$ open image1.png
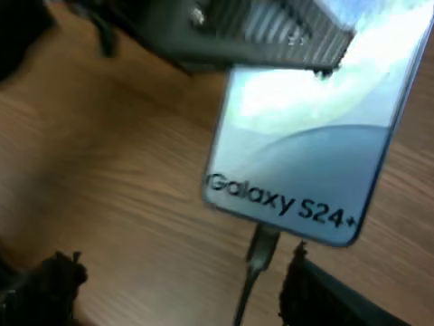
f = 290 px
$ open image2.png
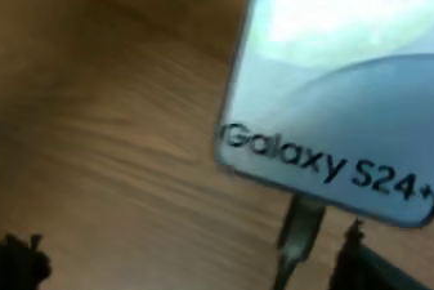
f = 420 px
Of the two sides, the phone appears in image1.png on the right.
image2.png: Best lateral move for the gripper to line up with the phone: right.
